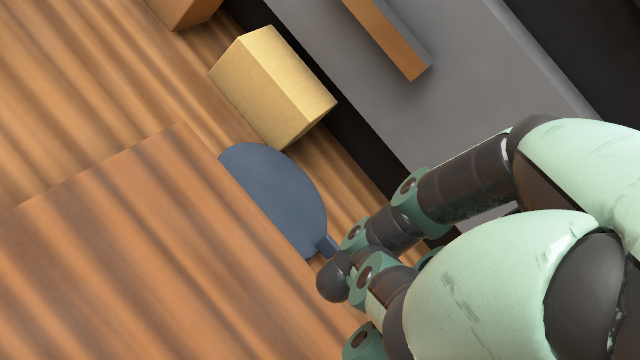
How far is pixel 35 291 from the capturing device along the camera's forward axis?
1.026 feet

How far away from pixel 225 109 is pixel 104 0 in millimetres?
140

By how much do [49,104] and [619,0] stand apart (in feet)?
1.459

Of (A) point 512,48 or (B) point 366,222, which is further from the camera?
(A) point 512,48

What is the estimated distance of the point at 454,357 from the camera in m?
0.089

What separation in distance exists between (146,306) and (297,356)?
0.109 meters

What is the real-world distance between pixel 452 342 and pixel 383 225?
66mm

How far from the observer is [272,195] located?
0.524 meters

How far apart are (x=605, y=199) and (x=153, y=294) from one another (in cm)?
31.5

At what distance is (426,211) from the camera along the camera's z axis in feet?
0.470

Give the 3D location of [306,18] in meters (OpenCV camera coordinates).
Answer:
(-0.012, -0.148, 0.553)

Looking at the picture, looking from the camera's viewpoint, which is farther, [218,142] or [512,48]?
[218,142]

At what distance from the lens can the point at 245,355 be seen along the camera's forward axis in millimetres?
375

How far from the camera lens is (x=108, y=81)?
0.482m

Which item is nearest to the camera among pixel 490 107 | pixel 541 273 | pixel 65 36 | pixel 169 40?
pixel 541 273

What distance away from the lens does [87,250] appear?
0.344m

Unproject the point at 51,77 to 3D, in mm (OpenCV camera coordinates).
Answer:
(-199, -76, 448)

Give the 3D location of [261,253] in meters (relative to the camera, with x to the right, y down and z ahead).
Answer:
(-0.042, 0.052, 0.430)

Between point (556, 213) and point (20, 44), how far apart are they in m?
0.455

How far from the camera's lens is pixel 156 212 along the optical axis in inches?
15.33

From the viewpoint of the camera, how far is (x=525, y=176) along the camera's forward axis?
3.94 inches

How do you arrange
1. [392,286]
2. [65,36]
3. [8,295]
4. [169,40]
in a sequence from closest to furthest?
[392,286], [8,295], [65,36], [169,40]

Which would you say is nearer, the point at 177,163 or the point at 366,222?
the point at 366,222
